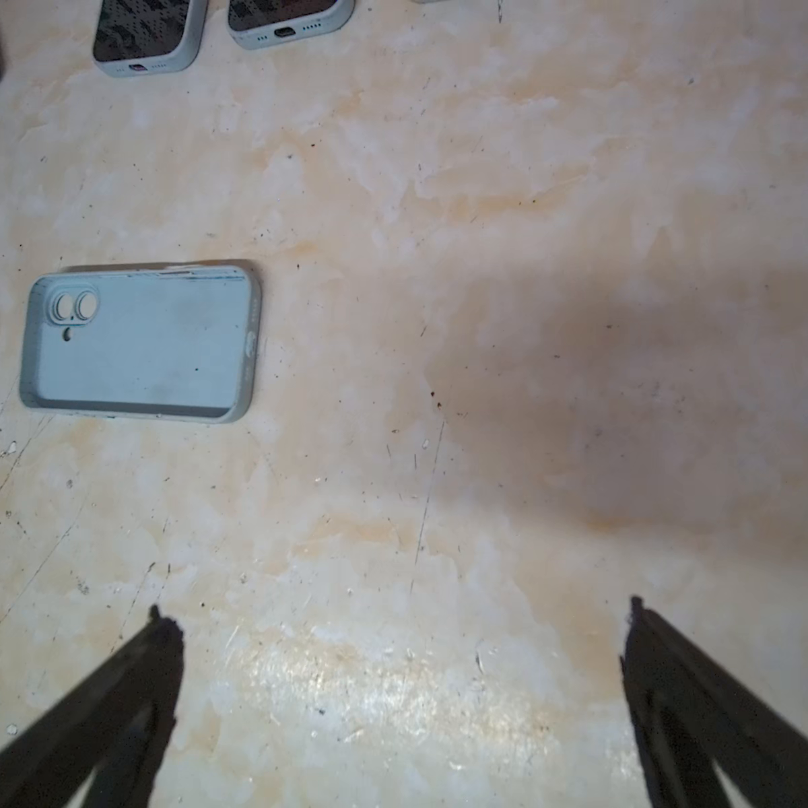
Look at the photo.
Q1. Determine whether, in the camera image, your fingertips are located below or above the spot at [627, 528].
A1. Below.

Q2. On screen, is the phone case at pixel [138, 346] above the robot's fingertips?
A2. Yes.

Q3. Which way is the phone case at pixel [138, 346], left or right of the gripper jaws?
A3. Left.

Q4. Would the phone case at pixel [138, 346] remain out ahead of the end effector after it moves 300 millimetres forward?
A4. No.

